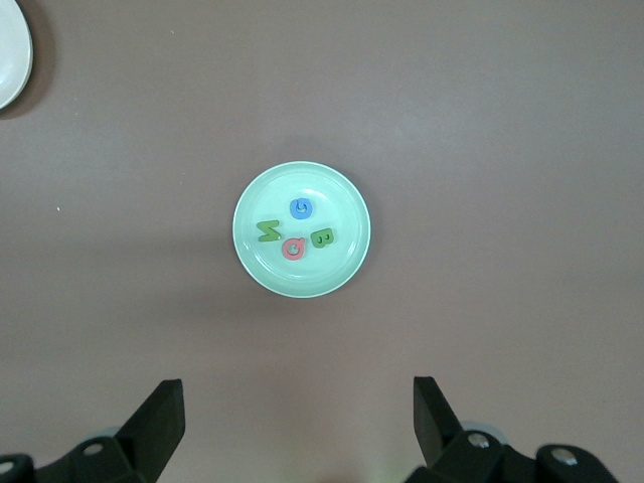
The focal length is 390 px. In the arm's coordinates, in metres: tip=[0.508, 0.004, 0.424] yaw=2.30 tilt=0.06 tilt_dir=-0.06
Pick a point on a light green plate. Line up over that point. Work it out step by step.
Light green plate: at (300, 221)
Spot straight below the gripper: (326, 238)
Offset right in the picture ≈ -0.038 m
Offset up in the picture ≈ 0.025 m
Picture right, in the arm's axes = (cos(yaw), sin(yaw)) = (cos(2.30), sin(2.30)) = (-0.666, 0.746)
Picture up, in the arm's axes = (-sin(yaw), cos(yaw)) = (-0.746, -0.666)
Move = offset right · picture right + offset up · picture up = -0.038 · (-0.666, 0.746) + 0.025 · (-0.746, -0.666) = (0.007, -0.045) m
Target = tip + move = (0.508, 0.004) + (0.007, -0.045) = (0.515, -0.041) m
Distance to move = √(0.007² + (-0.045)²) = 0.046 m
Lined up to begin with (within 0.02 m)? 0.046 ≥ 0.02, so no
